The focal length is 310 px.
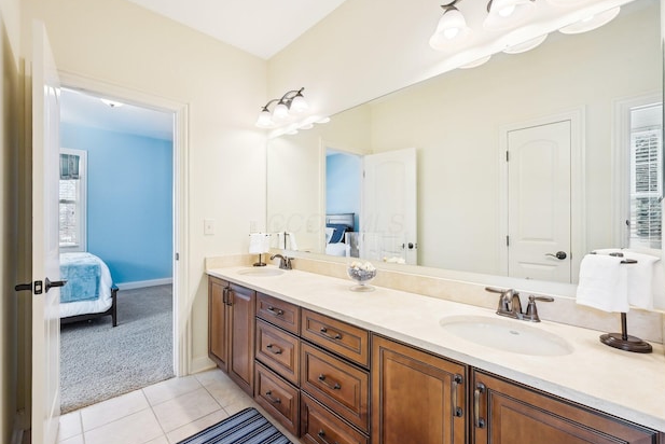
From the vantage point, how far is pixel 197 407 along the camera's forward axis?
6.52 feet

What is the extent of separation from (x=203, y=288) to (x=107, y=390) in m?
0.89

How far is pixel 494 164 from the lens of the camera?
1.46m

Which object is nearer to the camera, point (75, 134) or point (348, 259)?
point (348, 259)

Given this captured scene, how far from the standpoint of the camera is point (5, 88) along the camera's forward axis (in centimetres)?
132

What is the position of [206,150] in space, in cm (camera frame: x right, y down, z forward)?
(-101, -58, 249)

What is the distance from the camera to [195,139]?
7.96ft

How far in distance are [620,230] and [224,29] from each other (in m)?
2.78

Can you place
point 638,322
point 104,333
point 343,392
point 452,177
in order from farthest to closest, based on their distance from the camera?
1. point 104,333
2. point 452,177
3. point 343,392
4. point 638,322

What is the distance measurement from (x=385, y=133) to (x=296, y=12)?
1.17 meters

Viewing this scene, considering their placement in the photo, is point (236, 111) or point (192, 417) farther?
point (236, 111)

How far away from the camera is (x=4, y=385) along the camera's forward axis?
1.35 metres

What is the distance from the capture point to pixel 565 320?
3.92 feet

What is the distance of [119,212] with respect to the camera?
16.5 feet

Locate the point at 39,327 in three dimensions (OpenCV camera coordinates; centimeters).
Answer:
(-117, 42, 124)

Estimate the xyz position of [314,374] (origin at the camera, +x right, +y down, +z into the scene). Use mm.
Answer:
(-87, 736, 1484)

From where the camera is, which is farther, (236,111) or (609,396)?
(236,111)

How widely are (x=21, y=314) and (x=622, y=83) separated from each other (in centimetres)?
312

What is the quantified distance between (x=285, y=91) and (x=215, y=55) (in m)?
0.62

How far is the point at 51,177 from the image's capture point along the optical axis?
1483 millimetres

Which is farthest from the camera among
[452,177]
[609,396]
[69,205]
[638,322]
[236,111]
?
[69,205]

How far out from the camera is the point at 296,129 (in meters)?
2.60

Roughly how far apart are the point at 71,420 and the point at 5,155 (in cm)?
157
